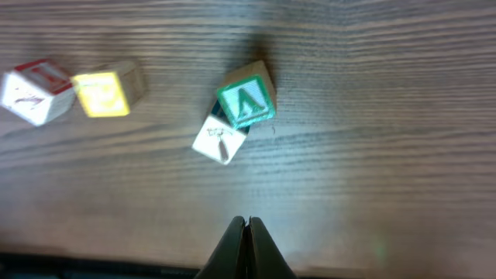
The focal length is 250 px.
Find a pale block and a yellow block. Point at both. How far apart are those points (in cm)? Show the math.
Pale block: at (219, 141), depth ≈ 17.3 cm
Yellow block: at (101, 92), depth ≈ 16.2 cm
Gap in the image plane ≈ 8.2 cm
Depth gap = 17.3 - 16.2 = 1.1 cm
Total distance = √(gap in the image plane² + depth gap²) = √(8.2² + 1.1²) = 8.3 cm
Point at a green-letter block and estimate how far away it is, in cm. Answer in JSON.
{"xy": [247, 98], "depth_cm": 14.6}
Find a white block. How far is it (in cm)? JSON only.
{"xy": [31, 91], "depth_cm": 16.8}
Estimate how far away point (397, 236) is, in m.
0.246
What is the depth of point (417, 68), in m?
0.162
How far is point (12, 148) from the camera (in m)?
0.240
